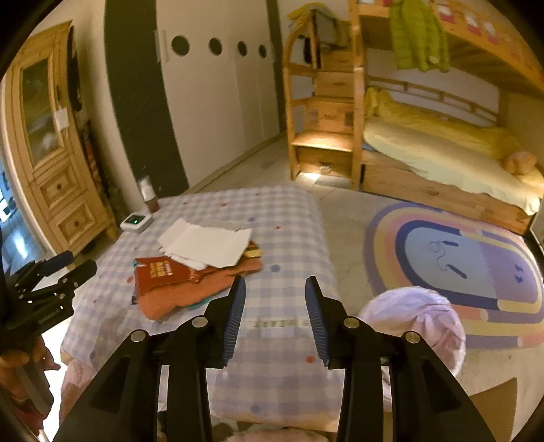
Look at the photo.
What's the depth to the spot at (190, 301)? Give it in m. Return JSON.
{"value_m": 0.249}

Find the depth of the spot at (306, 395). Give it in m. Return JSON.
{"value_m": 0.163}

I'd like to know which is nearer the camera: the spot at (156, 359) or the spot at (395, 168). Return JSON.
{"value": "spot at (156, 359)"}

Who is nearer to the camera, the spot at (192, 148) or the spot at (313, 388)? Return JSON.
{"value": "spot at (313, 388)"}

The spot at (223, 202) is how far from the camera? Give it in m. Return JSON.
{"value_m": 0.469}

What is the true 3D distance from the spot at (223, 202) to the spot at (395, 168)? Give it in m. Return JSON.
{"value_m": 1.069}

